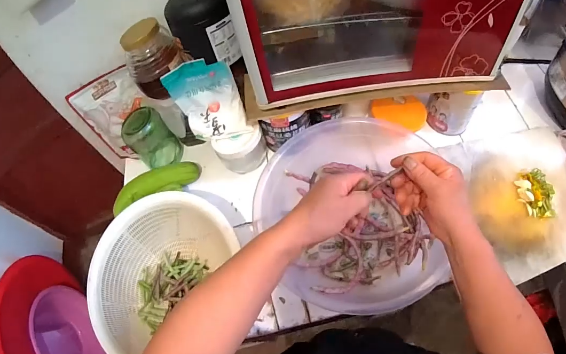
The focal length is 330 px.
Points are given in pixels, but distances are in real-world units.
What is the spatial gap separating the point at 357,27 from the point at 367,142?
298mm

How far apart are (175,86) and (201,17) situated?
0.430 feet

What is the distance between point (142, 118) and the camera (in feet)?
1.995

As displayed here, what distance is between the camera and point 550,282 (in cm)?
74.4

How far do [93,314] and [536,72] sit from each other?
48.12 inches

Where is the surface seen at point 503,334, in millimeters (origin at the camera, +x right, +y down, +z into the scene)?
(244, 173, 275)

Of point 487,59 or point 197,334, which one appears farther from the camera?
point 487,59

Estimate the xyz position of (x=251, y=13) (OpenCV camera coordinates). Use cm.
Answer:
(-4.5, -19.8, 36.3)

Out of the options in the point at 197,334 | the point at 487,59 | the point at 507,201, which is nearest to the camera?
the point at 197,334

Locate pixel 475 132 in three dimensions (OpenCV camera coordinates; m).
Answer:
(0.414, -0.112, 0.628)

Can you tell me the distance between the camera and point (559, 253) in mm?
455

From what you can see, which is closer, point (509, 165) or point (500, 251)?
point (500, 251)

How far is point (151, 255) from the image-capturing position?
1.955ft

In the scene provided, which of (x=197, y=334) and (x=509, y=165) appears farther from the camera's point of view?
(x=509, y=165)

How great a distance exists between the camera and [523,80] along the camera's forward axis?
2.356ft

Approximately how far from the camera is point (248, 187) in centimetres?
63.6

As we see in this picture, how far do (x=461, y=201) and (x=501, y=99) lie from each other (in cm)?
52.7

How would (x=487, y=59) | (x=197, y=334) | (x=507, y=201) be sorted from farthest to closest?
(x=507, y=201)
(x=487, y=59)
(x=197, y=334)

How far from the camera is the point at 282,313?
1.667ft

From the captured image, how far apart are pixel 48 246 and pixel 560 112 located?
2.187 m

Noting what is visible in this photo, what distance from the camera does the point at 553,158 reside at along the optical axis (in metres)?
0.559

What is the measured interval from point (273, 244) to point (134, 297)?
39.4cm

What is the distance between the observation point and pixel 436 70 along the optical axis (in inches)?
18.77
